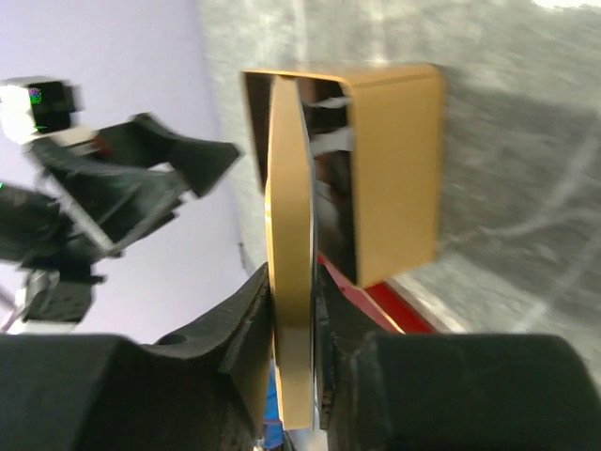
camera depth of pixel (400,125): 0.170 m
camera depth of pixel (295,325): 0.114 m
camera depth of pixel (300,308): 0.112 m
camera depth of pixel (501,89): 0.147 m
